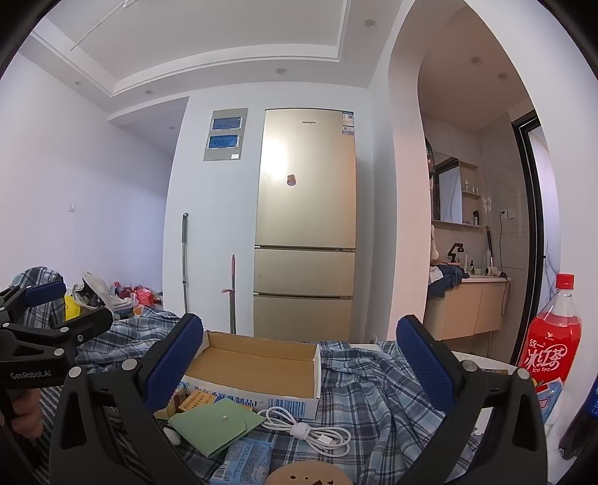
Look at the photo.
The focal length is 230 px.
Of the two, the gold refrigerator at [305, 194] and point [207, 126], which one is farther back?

Point [207, 126]

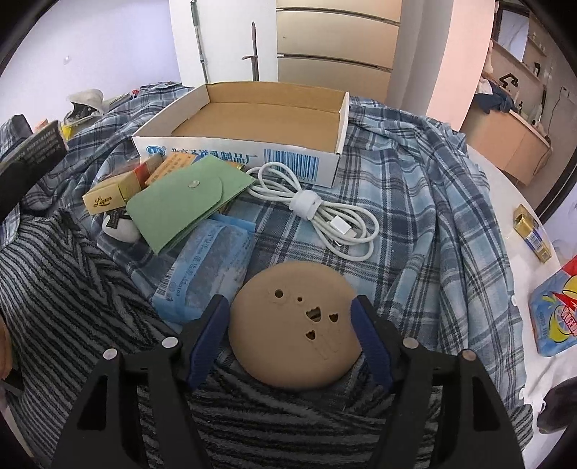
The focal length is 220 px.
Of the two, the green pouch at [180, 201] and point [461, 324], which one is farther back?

The green pouch at [180, 201]

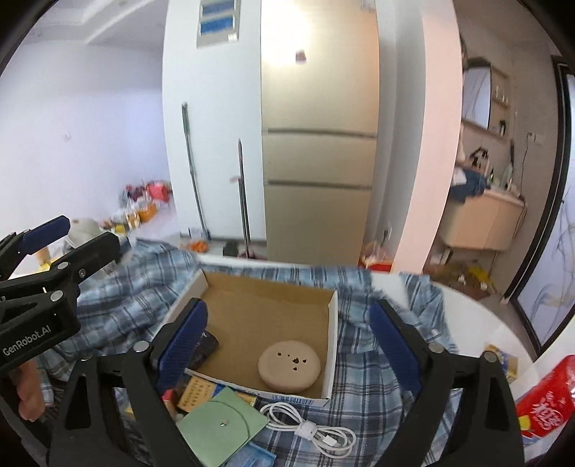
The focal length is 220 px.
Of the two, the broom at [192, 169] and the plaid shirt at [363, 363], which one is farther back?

The broom

